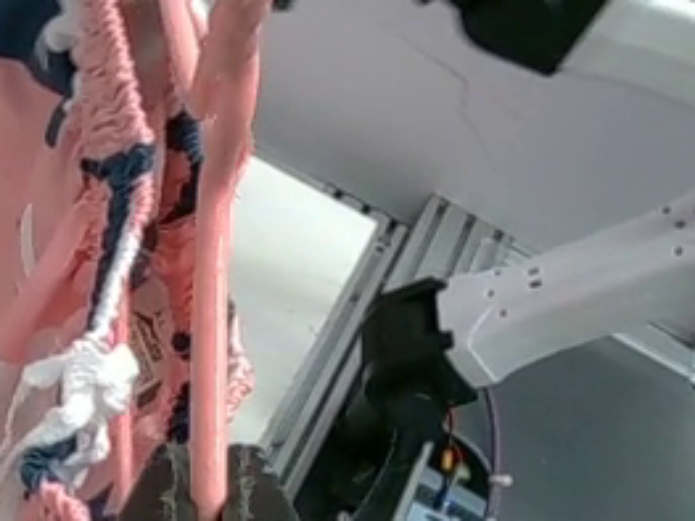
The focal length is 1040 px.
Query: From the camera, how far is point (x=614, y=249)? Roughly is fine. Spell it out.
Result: sixty-six centimetres
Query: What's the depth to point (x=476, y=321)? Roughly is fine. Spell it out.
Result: sixty-eight centimetres
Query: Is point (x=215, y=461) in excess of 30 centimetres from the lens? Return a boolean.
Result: false
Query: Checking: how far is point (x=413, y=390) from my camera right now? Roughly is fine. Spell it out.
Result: sixty-nine centimetres
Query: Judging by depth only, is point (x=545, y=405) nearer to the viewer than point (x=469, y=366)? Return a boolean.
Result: false
